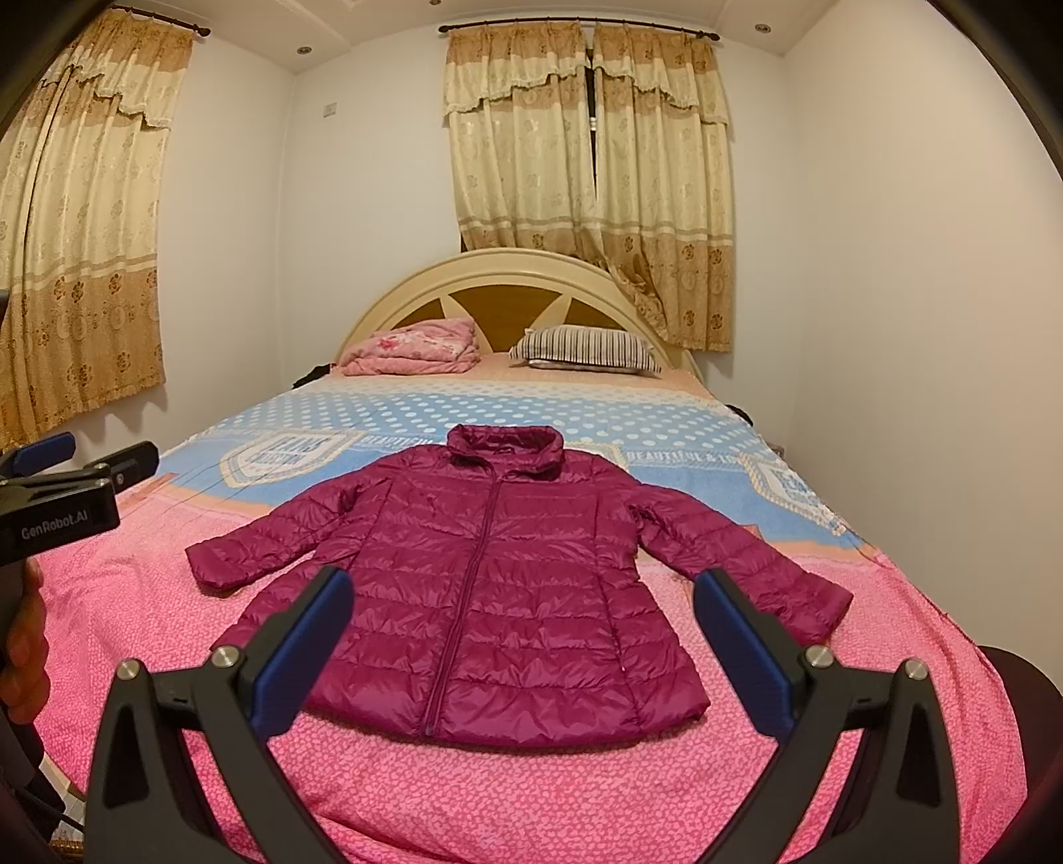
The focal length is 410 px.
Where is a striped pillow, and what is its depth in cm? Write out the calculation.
Location: (585, 349)
Endpoints: (516, 343), (653, 353)
Apparent size = sqrt((653 - 516)^2 + (353 - 343)^2) = 137 px
Actual size: about 57.3 cm
Distance = focal length * actual size / apparent size = 410 * 57.3 / 137 = 171.5 cm
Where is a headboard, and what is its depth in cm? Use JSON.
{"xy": [504, 280], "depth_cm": 187.9}
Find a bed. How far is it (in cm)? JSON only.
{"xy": [464, 791], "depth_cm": 21.8}
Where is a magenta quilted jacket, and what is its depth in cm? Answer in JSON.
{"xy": [491, 585], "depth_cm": 42.2}
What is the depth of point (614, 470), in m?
0.71
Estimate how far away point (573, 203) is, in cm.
168.4
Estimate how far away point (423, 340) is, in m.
1.65
